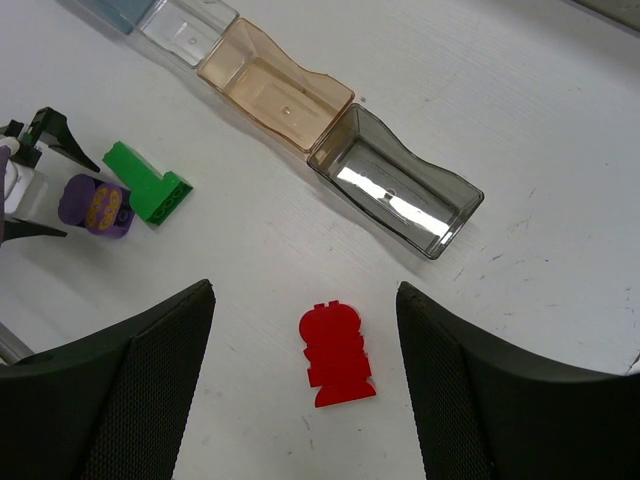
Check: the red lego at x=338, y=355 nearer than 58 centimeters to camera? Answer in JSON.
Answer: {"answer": true}
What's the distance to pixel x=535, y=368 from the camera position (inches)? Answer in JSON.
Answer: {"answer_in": 2.8}
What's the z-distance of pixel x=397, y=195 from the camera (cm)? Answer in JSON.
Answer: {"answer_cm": 44.0}
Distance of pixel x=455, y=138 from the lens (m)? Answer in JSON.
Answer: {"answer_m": 0.440}
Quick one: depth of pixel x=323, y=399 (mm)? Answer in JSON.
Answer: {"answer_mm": 395}
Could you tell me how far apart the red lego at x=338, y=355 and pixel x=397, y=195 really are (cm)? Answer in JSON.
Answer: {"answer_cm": 18.6}
